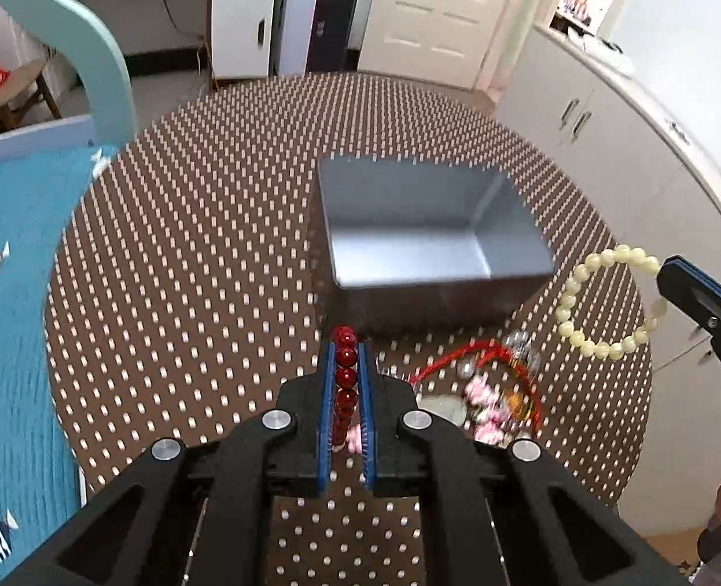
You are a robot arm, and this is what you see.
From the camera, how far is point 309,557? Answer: 15.0 centimetres
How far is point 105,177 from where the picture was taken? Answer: 24.7 centimetres
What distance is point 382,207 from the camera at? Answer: 25.8 centimetres
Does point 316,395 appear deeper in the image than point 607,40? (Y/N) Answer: N
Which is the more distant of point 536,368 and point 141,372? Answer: point 536,368
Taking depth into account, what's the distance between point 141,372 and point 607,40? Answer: 185.5 centimetres
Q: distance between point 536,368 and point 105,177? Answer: 39.5 centimetres
